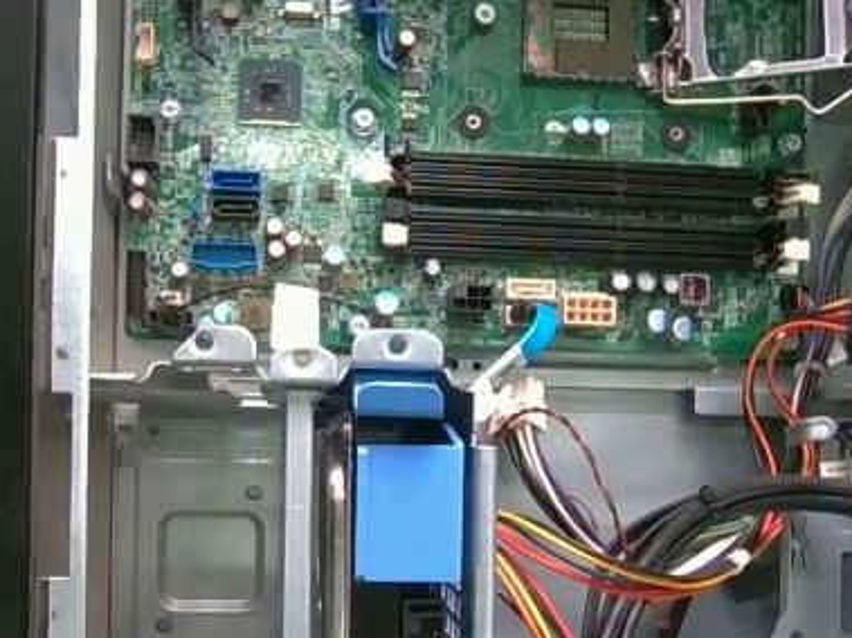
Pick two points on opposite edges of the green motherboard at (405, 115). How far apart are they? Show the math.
True span ≈ 24.2 cm
Edge pixels: (129, 115), (801, 115)
Span in pixels = 801 - 129 = 672 px
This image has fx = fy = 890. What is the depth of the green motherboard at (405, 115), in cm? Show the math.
Depth = focal length * true span / span in pixels = 890 * 24.2 / 672 = 32.1 cm
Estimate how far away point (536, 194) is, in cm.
31.3
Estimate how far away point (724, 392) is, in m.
0.33
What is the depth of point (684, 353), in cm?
32.5
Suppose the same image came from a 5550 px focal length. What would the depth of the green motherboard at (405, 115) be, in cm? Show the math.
Depth = focal length * true span / span in pixels = 5550 * 24.2 / 672 = 199.9 cm
